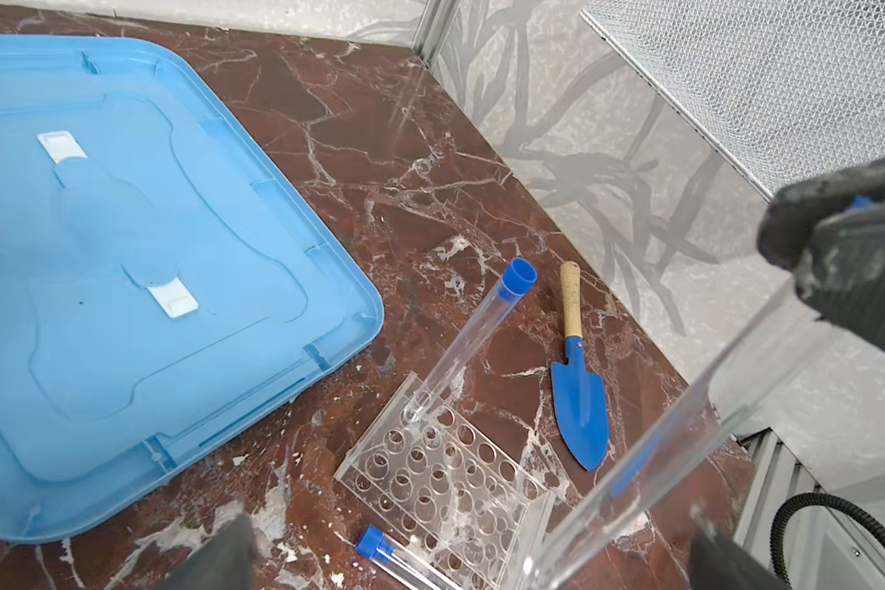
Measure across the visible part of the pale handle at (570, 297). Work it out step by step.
Physical size ≈ 8.2 cm
Edges: (570, 261), (571, 336)
Size in the image = √((571 − 570)² + (336 − 261)²) = 75 px
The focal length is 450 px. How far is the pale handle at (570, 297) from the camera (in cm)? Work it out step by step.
Depth = focal length × physical size ÷ size in the image = 450 × 8.2 ÷ 75 = 49.2 cm
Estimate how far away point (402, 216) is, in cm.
46.0
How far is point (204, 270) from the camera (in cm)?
31.6
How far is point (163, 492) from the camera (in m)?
0.242
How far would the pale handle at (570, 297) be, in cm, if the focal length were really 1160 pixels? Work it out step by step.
Depth = focal length × physical size ÷ size in the image = 1160 × 8.2 ÷ 75 = 126.8 cm
